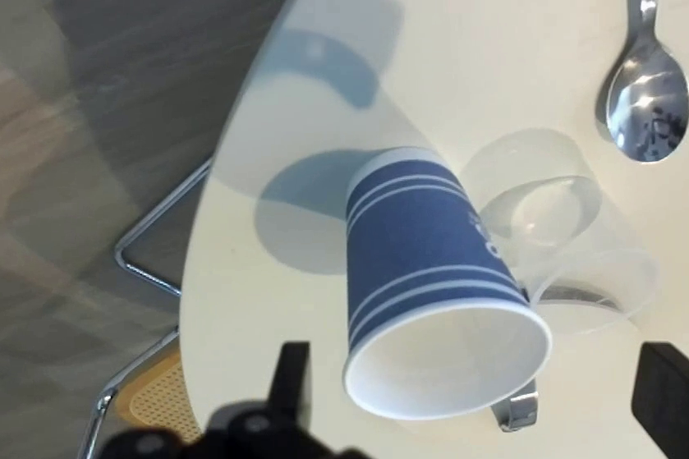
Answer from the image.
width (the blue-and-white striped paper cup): 7.4 centimetres
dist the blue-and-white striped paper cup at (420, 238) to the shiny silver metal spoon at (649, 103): 13.2 centimetres
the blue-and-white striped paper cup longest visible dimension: 12.5 centimetres
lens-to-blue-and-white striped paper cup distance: 26.3 centimetres
